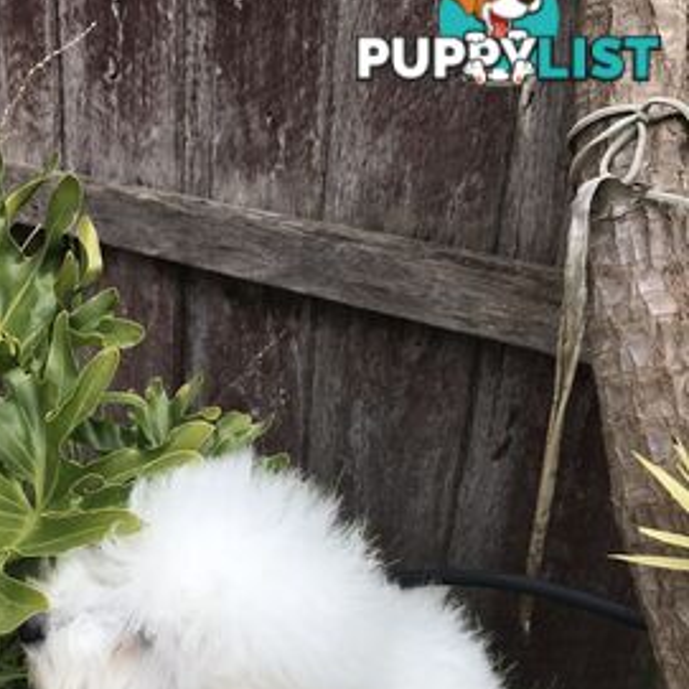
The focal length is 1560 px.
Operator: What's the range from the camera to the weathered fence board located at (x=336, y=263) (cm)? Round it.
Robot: 107
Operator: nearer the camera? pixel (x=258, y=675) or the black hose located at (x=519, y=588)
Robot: pixel (x=258, y=675)
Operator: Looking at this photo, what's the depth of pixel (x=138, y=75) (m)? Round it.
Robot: 1.15
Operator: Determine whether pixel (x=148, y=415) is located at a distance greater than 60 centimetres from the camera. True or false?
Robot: true
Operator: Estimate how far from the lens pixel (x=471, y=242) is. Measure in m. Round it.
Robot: 1.02
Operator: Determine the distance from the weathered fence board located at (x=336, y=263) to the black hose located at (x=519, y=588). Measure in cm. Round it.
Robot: 26
